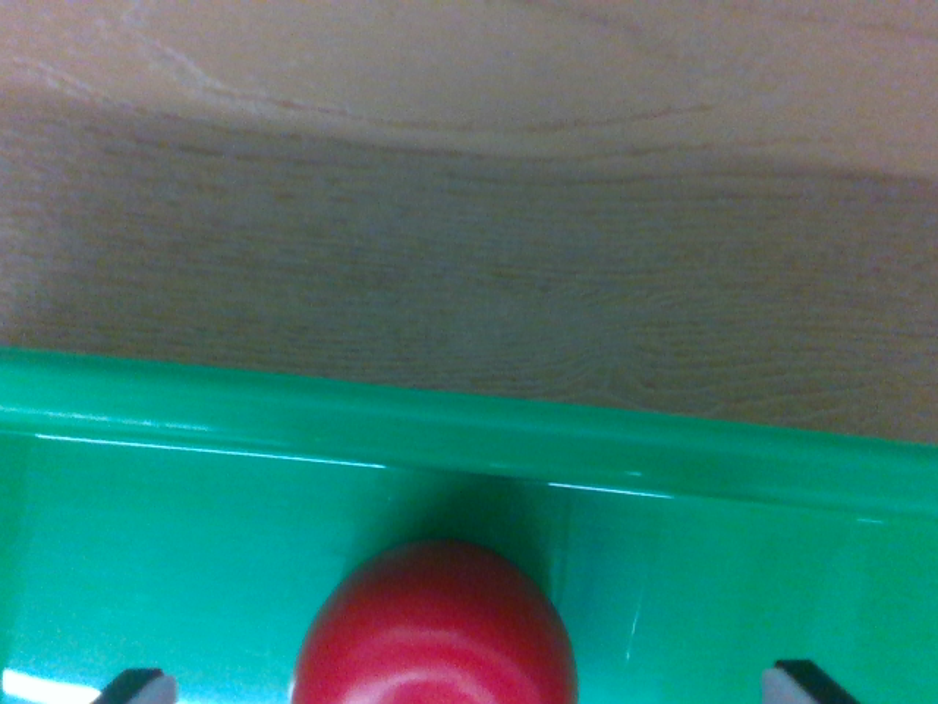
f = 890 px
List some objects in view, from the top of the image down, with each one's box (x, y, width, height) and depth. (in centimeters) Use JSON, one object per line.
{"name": "green plastic tray", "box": [0, 351, 938, 353], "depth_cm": 28.5}
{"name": "red tomato", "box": [292, 541, 285, 163], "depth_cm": 22.3}

